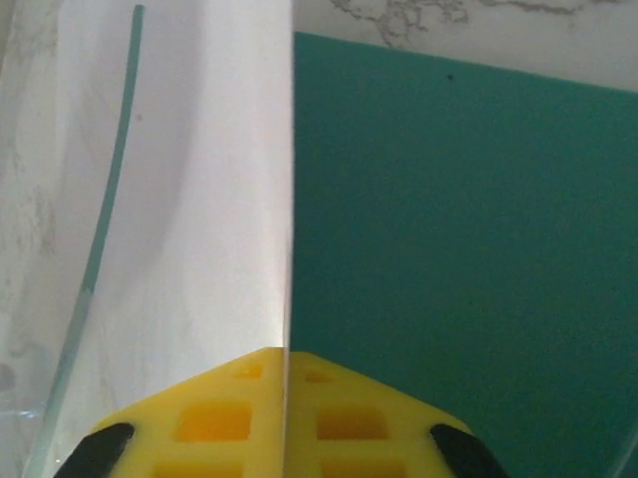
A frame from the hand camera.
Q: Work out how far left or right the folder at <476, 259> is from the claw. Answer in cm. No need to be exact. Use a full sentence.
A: Taken left-right from the claw, the folder at <476, 259> is located 4 centimetres to the right.
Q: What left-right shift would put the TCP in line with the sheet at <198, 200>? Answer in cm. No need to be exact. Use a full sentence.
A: The sideways correction needed to align the end effector with the sheet at <198, 200> is 3 centimetres to the left.
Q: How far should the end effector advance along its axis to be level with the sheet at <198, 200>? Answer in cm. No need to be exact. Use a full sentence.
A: The forward distance from the fingertips along the approach axis to the sheet at <198, 200> is 9 centimetres.
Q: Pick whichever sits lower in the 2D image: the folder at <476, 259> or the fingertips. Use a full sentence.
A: The fingertips are lower in the 2D image.
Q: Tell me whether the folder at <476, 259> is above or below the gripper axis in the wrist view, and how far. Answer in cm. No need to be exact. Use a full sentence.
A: Seen from the wrist camera, the folder at <476, 259> sits off the gripper axis vertically, at 2 centimetres up.
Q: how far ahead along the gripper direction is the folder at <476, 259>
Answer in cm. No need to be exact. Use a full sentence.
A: Only counting the approach direction, the folder at <476, 259> is forward of the fingertip plane by 1 centimetre.
